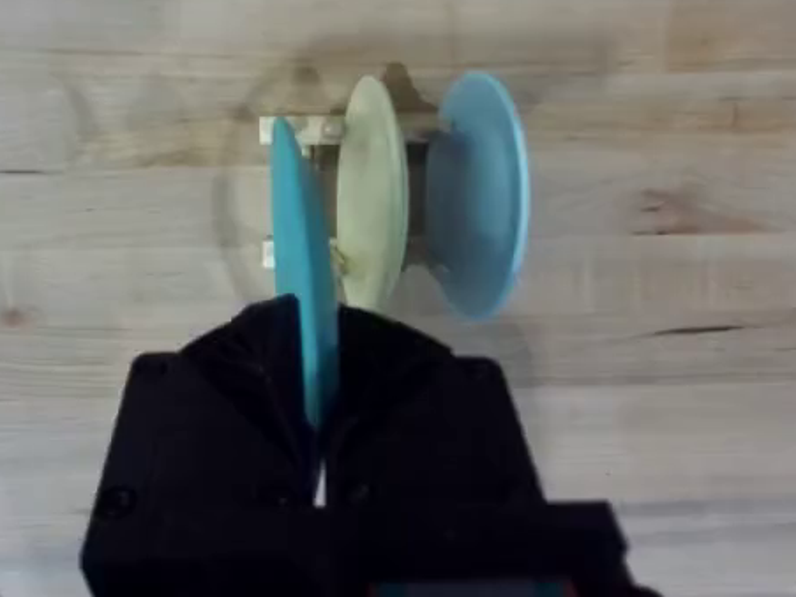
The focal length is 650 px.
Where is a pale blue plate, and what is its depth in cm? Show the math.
Location: (475, 216)
Edge pixels: (477, 73), (477, 318)
Span in pixels = 318 − 73 = 245 px
Actual span ≈ 10.9 cm
Distance = focal length × actual span ÷ span in pixels = 650 × 10.9 ÷ 245 = 28.9 cm
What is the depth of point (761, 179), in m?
0.37
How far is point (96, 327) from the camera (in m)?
0.38
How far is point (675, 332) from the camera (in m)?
0.39
